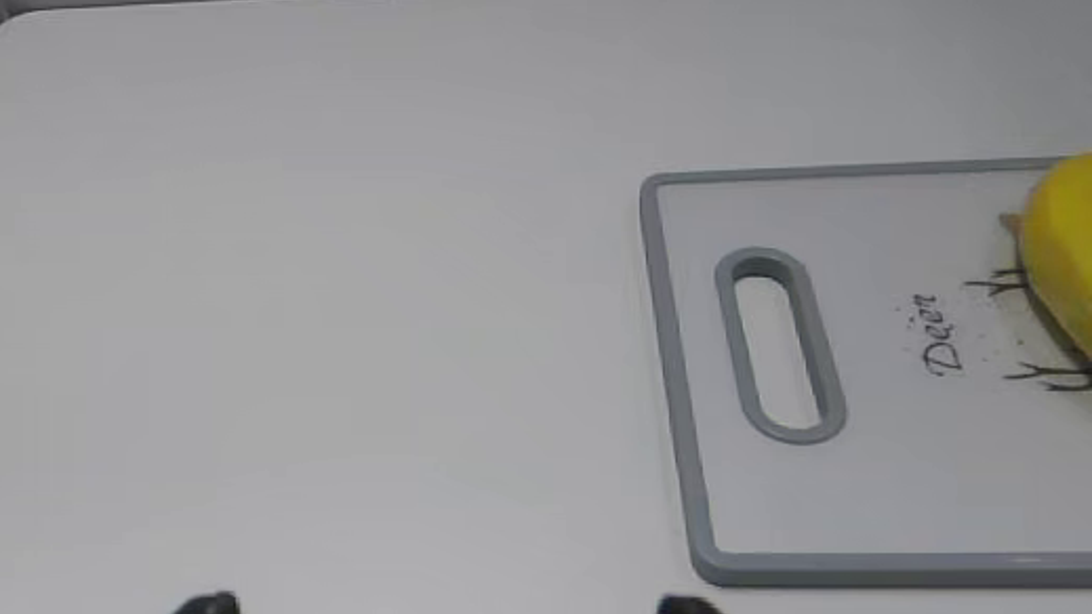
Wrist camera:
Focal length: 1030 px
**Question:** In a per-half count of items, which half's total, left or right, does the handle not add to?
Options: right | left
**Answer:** left

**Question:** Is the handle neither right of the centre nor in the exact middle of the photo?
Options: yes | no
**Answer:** no

